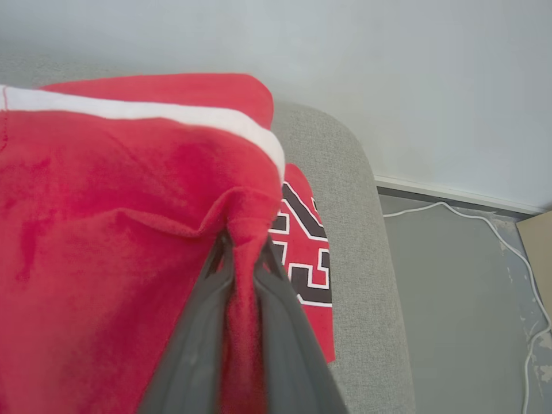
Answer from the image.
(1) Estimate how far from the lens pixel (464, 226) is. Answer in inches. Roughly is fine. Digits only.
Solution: 39
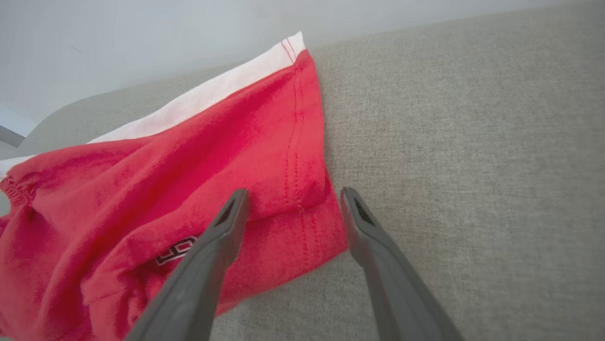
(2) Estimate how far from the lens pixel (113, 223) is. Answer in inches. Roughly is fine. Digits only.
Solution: 6
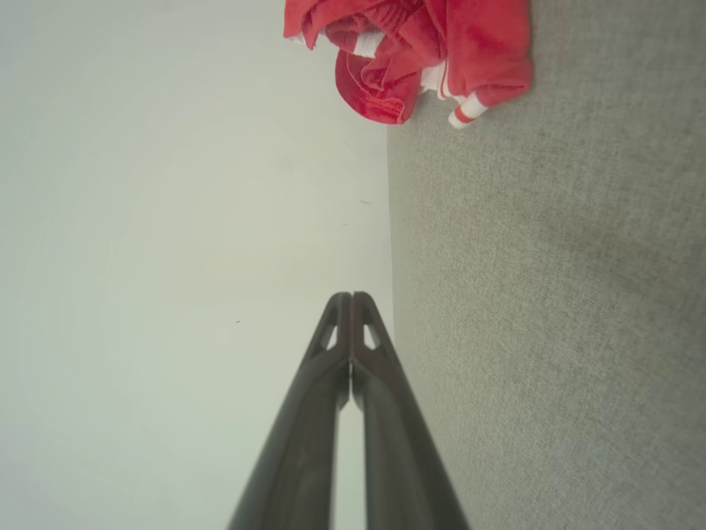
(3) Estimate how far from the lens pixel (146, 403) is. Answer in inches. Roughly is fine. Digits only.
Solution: 27
